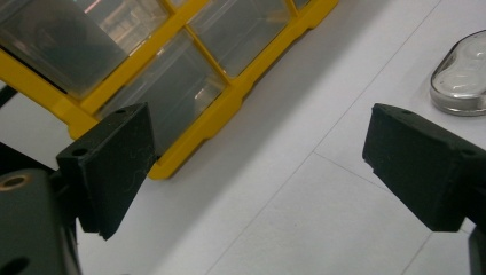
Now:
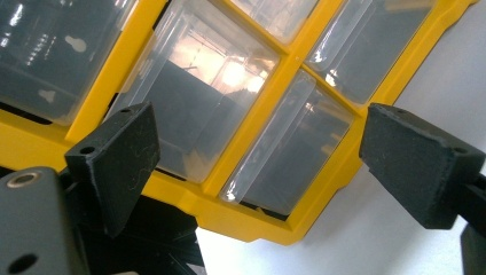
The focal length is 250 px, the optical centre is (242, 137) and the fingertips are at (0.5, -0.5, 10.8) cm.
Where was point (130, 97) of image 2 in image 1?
out of view
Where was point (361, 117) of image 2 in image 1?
[232, 86]
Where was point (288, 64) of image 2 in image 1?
[173, 20]
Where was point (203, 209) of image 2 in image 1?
[76, 119]
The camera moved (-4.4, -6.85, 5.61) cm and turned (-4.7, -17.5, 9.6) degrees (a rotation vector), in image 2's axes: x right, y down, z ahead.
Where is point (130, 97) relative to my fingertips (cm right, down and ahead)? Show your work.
Same point in image 1: out of view, so can't triangulate
Depth ~ 14.4 cm
Right of the camera = (x - centre x) * depth / focal length = (130 - 242) * 14.4 / 250 = -6.5 cm
Down from the camera = (y - centre y) * depth / focal length = (97 - 137) * 14.4 / 250 = -2.3 cm
Offset = (right, down, depth) - fingertips = (-6.5, -2.3, 14.4) - (0.5, -0.5, 10.8) = (-7.0, -1.8, 3.6) cm
Between the fingers? no
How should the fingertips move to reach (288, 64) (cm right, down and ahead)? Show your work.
Same point in image 1: (173, 20)
Lens distortion: small
Without the rotation = (173, 20) rotated by (4.7, 17.5, -9.6) degrees = (230, 7)
Shift in x = 230 - 288 = -58 px
Pixels from centre = 230 - 242 = -12 px
Depth = (focal length * move right - pixels from centre * move ahead) / shift = (250 * (-4.4) - (-12) * 5.61) / (-58) = (-1100 - (-67.32)) / (-58) = -1032.68 / (-58) = 17.8 cm
Right of the camera = (x - centre x) * depth / focal length = (288 - 242) * 17.8 / 250 = 3.3 cm
Down from the camera = (y - centre y) * depth / focal length = (64 - 137) * 17.8 / 250 = -5.2 cm
Offset = (right, down, depth) - fingertips = (3.3, -5.2, 17.8) - (0.5, -0.5, 10.8) = (2.8, -4.7, 7.0) cm
Between the fingers? no
